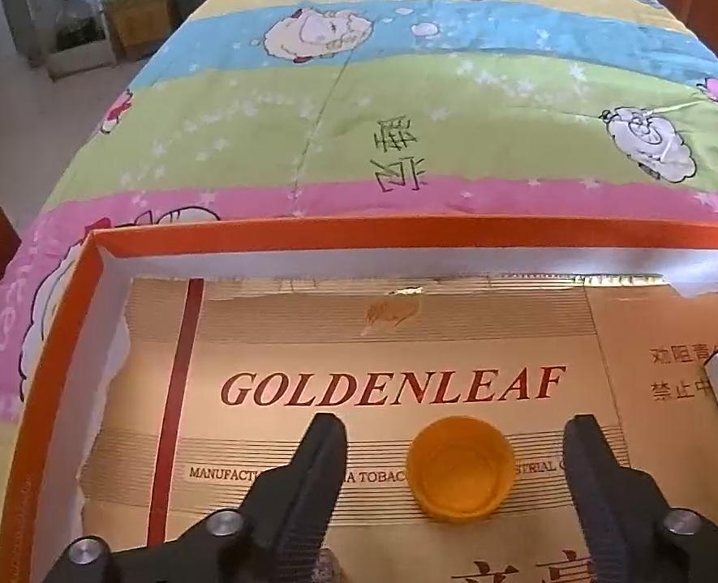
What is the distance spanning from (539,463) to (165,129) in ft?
0.88

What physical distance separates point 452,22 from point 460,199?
0.21m

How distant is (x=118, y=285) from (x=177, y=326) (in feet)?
0.10

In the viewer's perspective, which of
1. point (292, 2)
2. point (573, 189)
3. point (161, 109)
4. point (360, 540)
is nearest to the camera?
point (360, 540)

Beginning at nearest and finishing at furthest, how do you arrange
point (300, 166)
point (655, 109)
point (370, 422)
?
point (370, 422), point (300, 166), point (655, 109)

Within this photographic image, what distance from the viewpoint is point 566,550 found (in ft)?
0.39

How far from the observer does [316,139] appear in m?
0.25

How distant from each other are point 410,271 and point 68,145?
4.953ft

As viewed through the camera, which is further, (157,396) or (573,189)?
(573,189)

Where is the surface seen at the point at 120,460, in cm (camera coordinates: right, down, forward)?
(-8.3, 5.5, 14.9)

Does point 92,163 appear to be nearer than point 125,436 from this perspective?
No

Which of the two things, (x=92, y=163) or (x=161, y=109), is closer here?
(x=92, y=163)

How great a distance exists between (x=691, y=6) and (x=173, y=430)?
3.272 ft

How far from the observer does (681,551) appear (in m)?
0.06

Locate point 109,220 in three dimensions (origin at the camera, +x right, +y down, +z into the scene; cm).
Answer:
(-12.6, -3.4, 22.7)

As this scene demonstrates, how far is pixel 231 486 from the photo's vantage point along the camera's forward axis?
0.467 ft

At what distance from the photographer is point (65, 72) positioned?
63.39 inches

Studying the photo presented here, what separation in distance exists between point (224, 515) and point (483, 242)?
0.404 feet

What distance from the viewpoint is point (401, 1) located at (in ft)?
1.25

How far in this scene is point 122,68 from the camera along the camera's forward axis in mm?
1559

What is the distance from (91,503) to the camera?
0.461 ft

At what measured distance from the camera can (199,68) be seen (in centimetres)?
32.8

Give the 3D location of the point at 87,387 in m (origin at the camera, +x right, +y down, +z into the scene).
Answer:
(-0.099, 0.033, 0.159)
